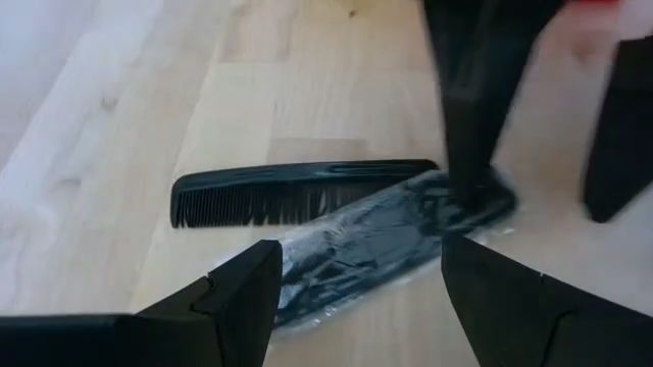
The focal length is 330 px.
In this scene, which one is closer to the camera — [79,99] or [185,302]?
[185,302]

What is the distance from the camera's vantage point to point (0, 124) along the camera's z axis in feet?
0.60

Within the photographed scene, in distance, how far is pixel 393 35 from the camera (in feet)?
0.62

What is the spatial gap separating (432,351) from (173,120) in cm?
16.3

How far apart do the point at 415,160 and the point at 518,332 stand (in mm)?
96

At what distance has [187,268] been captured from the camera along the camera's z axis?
14.2 cm

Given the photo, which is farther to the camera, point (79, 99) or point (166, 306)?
point (79, 99)

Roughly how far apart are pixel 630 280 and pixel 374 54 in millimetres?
154

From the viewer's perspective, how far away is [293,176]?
0.509 ft

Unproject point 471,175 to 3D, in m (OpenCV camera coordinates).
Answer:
(0.050, -0.004, 0.117)

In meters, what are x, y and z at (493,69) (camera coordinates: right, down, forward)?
(0.049, -0.035, 0.097)

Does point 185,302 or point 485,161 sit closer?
point 185,302

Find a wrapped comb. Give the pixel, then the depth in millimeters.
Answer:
(378,240), 140 millimeters

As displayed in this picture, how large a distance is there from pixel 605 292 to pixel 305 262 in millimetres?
117

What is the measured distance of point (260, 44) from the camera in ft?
0.64

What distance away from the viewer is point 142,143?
17.1 cm

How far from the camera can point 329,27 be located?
0.640ft

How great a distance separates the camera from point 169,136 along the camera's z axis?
0.17 meters
